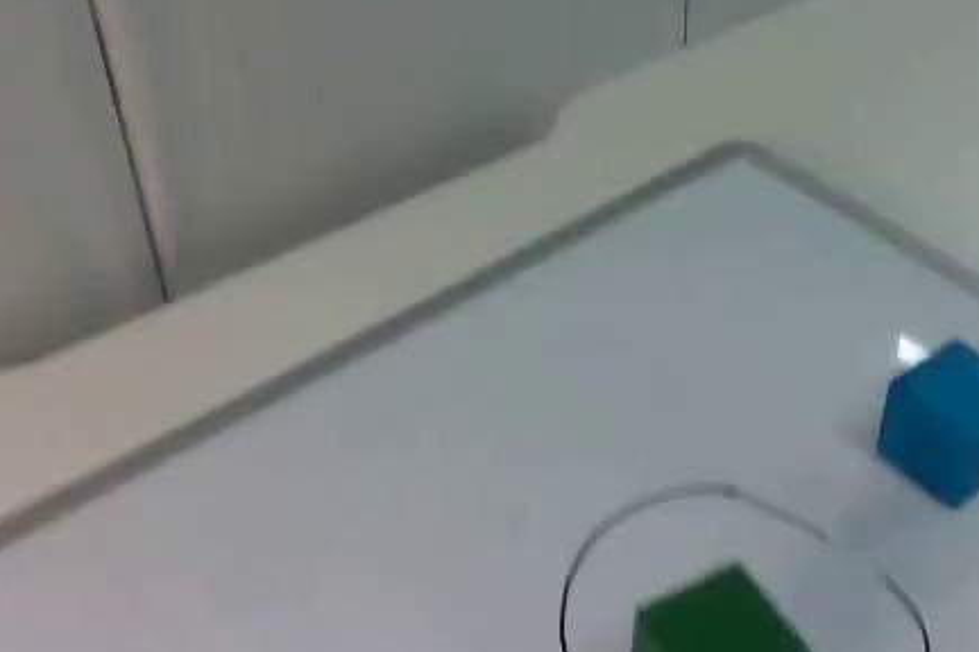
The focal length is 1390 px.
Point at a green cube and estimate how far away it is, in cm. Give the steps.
Location: (712, 644)
Edges: (635, 632), (796, 632)
Apparent size = 796 - 635 = 161 px
True size ≈ 6.1 cm
Depth = focal length · true size / apparent size = 1390 · 6.1 / 161 = 52.7 cm
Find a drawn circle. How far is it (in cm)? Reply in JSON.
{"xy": [873, 646], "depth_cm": 57.7}
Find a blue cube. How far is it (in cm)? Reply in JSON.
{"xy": [955, 417], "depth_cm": 62.1}
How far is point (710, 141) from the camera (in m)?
0.879
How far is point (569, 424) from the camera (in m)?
0.669
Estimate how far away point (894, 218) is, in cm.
81.4
